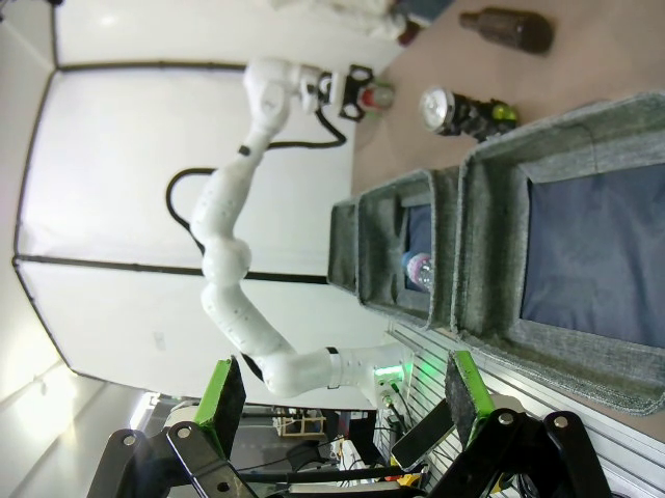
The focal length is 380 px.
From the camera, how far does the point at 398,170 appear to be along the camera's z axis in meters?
0.82

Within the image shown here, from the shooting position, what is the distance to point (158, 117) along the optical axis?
1441mm

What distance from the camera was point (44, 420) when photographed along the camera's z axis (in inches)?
63.70

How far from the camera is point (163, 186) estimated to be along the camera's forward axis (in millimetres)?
1419

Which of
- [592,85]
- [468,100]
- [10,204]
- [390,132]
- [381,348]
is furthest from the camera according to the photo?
[10,204]

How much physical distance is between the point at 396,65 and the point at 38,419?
97.38 inches

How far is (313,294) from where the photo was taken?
4.881 ft

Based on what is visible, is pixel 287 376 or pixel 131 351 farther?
pixel 131 351

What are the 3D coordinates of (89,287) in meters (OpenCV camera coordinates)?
(-1.018, 0.135, 1.356)

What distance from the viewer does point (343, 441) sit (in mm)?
1128

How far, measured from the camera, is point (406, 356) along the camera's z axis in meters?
0.97

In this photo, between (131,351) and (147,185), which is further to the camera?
(131,351)

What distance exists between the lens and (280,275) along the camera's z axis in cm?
147.6

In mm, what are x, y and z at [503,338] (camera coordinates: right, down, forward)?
(202, 99, 412)

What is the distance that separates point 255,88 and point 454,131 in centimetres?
60.0

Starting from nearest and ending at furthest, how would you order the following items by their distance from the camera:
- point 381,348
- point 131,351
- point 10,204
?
point 381,348 < point 10,204 < point 131,351

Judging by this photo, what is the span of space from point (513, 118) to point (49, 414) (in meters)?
2.60

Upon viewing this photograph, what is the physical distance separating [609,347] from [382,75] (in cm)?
88.0

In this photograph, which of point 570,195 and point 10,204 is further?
point 10,204

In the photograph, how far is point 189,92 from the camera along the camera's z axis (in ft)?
4.88

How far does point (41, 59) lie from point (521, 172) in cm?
195.2

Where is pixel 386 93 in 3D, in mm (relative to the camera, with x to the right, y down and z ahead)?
(130, -399, 868)

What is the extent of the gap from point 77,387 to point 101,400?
34.5 centimetres
